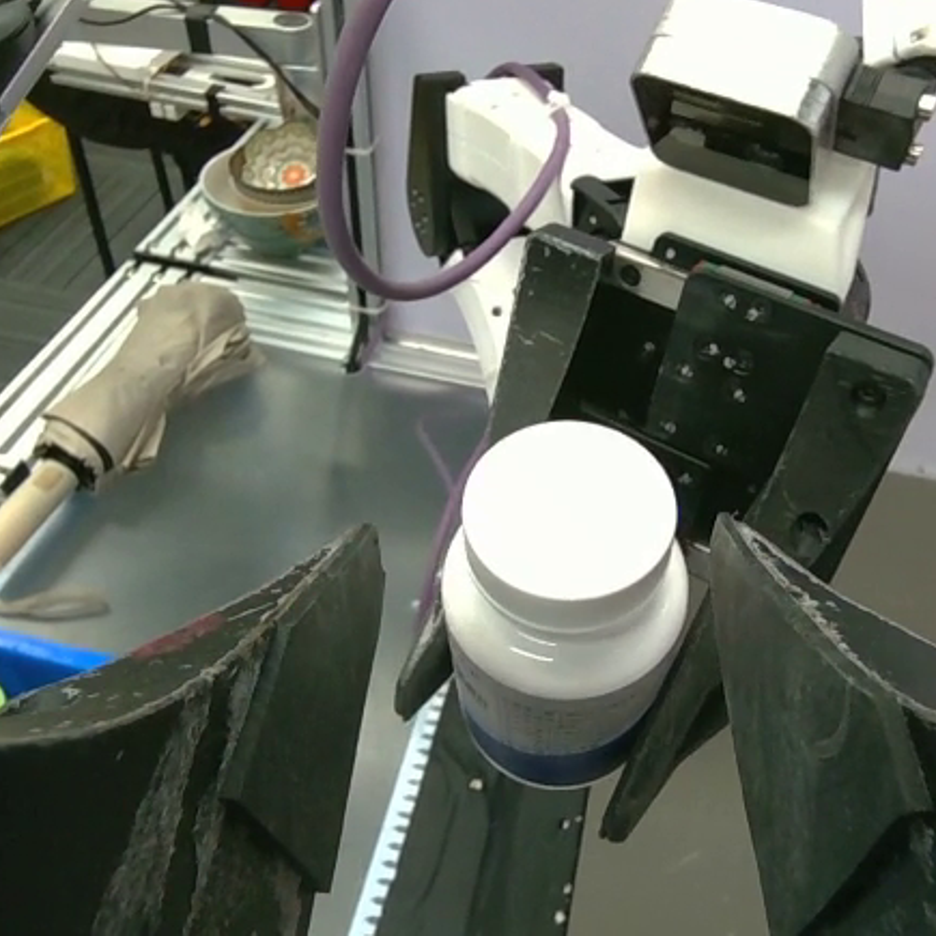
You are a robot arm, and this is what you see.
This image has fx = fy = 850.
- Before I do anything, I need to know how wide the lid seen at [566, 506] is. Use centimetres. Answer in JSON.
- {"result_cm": 3.8}
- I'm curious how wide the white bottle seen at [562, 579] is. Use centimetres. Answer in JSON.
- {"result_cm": 4.8}
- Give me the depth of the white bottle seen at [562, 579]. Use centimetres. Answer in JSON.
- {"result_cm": 14.3}
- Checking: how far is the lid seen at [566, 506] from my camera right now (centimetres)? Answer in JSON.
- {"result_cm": 15.2}
